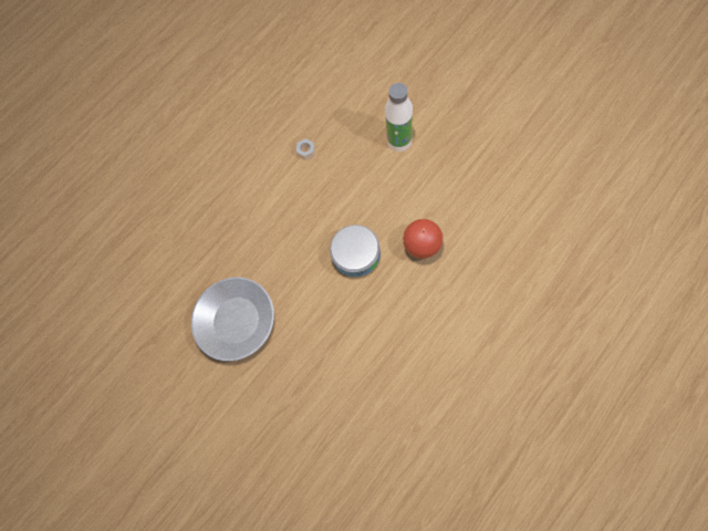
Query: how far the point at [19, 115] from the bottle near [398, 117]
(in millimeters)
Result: 809 millimeters
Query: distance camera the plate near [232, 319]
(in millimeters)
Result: 820 millimeters
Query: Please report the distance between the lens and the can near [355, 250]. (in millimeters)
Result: 803 millimeters
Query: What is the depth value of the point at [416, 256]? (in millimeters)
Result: 791 millimeters
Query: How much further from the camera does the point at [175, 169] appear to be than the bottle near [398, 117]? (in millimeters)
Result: 134 millimeters
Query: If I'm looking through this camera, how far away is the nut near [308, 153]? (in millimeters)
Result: 893 millimeters
